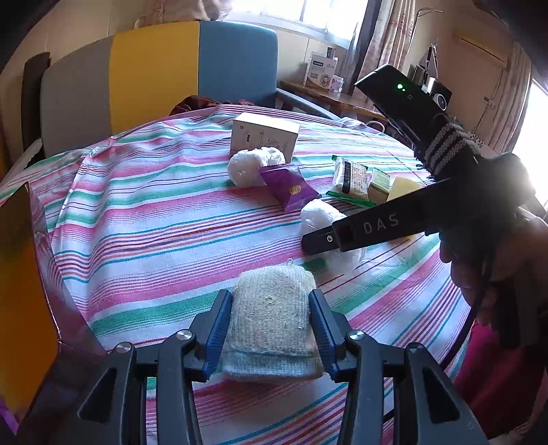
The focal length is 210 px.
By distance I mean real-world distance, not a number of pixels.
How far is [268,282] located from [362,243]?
0.05m

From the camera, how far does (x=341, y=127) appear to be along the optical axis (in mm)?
547

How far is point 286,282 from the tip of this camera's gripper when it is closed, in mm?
22

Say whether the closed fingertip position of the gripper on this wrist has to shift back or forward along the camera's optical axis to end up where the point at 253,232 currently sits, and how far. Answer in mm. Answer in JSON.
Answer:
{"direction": "forward", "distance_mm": 63}

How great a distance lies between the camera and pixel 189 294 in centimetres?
14.0

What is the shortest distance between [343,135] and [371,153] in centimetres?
9.2

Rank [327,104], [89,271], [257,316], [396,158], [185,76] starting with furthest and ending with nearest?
[327,104] → [185,76] → [396,158] → [89,271] → [257,316]

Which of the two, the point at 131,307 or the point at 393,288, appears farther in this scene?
the point at 393,288

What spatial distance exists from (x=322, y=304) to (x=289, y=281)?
0.02 m

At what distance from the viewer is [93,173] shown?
216 millimetres

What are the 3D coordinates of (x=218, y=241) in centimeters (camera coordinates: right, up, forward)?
(-4.5, -0.2, 17.9)

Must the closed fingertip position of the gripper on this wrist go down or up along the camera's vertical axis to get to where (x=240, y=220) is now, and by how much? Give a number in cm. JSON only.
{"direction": "up", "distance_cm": 5.2}

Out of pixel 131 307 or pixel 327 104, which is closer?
pixel 131 307

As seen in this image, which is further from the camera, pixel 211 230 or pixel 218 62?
pixel 218 62

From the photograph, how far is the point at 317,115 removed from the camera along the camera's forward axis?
660 mm

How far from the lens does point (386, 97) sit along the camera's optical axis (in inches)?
3.33

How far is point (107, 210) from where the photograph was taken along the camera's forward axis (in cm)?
17.2

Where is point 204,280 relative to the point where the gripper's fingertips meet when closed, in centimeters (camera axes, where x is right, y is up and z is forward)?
(-4.9, 0.4, 2.0)

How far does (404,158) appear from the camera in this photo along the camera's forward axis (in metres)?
0.47

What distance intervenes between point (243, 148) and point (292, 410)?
31.7 centimetres

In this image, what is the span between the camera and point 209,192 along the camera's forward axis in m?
0.22

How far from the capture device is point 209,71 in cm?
62.6

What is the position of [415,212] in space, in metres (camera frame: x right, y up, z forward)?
(0.064, 0.012, 0.076)

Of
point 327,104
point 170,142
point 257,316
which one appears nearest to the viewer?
point 257,316

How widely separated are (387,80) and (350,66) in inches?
63.21

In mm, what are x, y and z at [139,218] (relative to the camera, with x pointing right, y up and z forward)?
(-126, 20, 177)

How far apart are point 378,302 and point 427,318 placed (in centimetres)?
6.3
